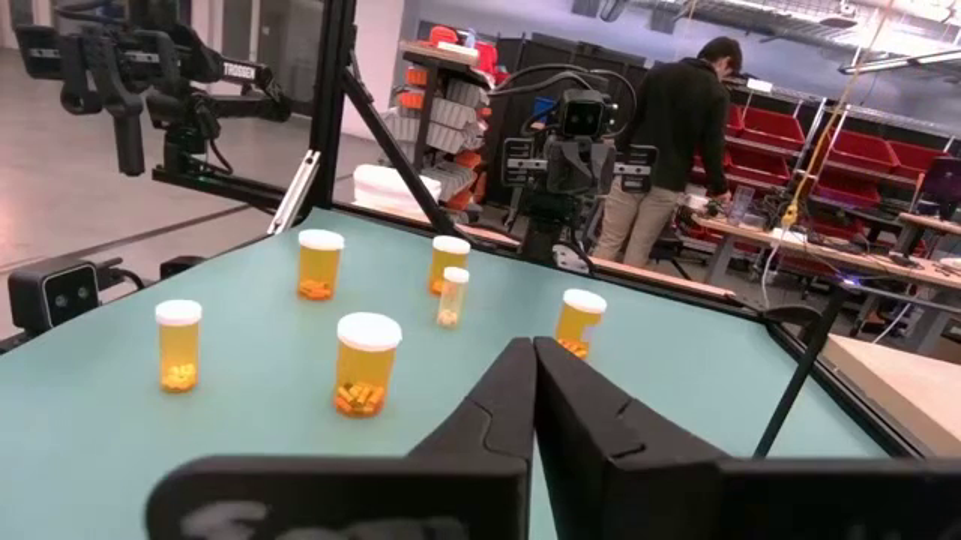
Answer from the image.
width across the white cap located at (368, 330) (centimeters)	4.4
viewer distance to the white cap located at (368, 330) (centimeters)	34.6
